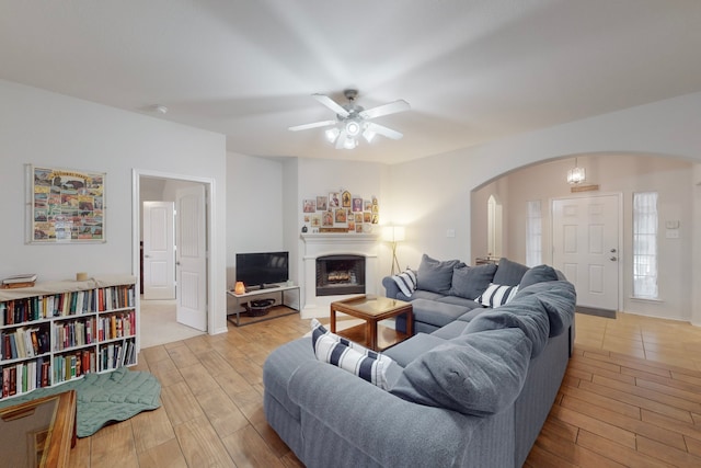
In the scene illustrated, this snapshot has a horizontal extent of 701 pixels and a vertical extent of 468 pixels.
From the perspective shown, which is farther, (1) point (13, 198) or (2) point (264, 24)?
(1) point (13, 198)

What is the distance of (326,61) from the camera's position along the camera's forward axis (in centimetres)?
206

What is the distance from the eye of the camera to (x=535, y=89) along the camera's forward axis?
248 centimetres

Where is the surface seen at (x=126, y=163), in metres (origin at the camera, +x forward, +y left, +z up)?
(2.94, 2.33, 0.73)

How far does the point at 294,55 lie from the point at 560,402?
3250mm

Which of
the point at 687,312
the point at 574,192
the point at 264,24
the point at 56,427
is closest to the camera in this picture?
the point at 56,427

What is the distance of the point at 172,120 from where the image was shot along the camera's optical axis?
316 cm

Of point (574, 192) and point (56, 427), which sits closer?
point (56, 427)

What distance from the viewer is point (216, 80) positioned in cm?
233

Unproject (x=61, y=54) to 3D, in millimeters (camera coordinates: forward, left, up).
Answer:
(2002, 2041, 1271)

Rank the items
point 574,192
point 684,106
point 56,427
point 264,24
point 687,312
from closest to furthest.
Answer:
point 56,427
point 264,24
point 684,106
point 687,312
point 574,192

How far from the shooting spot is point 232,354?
3008 mm

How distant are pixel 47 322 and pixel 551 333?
12.4ft

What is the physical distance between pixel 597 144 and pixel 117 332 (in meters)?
5.24

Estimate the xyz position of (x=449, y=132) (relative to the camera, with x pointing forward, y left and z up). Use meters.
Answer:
(3.55, -1.24, 1.28)

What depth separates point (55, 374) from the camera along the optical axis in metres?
2.38

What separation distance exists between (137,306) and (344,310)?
2.09m

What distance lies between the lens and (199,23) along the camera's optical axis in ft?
5.58

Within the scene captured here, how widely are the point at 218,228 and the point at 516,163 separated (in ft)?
13.0

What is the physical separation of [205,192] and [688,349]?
19.2 feet

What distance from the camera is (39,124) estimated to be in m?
2.50

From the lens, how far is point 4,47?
1923mm

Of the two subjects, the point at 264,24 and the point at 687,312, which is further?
the point at 687,312
